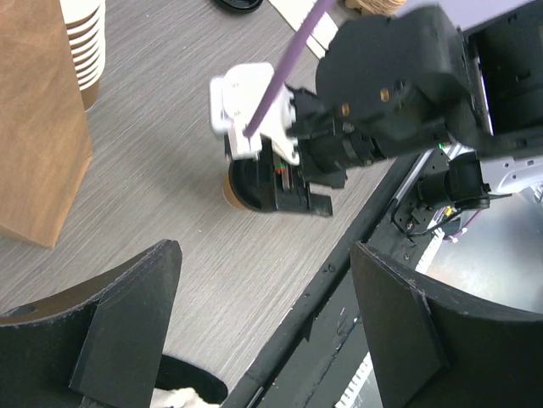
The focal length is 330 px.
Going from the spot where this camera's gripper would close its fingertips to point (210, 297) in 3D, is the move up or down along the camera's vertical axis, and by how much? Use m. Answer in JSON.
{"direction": "down", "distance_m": 0.103}

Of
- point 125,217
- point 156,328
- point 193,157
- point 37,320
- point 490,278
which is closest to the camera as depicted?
point 37,320

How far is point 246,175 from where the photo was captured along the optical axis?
1.230ft

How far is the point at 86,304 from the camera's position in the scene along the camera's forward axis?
7.6 cm

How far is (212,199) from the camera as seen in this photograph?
0.462 meters

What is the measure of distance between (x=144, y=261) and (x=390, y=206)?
21.14 inches

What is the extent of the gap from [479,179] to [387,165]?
157 millimetres

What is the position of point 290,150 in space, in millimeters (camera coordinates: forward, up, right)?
(261, 44, 14)

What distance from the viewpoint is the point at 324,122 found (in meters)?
0.258

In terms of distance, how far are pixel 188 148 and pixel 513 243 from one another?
697 mm

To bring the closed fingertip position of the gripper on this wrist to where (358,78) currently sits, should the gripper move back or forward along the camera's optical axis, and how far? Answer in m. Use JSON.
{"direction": "forward", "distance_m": 0.023}

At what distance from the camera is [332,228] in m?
0.532

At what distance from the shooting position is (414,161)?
639mm

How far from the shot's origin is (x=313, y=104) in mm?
276

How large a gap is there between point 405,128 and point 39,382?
0.198 metres

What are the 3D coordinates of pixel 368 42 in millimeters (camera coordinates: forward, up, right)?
(171, 84, 50)

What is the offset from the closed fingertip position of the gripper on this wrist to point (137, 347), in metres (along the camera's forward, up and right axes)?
(-0.050, -0.024, -0.037)

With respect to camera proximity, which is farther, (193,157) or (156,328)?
(193,157)

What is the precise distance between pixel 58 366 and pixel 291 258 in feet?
1.446

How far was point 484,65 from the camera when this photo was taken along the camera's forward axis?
204 mm

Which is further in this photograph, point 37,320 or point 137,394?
point 137,394

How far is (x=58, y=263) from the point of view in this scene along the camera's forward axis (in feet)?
1.239

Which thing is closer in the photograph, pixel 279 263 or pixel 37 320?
pixel 37 320

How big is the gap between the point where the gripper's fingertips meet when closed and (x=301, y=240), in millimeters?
363

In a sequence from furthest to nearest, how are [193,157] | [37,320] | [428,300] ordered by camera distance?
[193,157] → [428,300] → [37,320]

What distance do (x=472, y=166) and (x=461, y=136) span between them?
14.23 inches

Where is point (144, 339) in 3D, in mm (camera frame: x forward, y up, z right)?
(106, -43, -41)
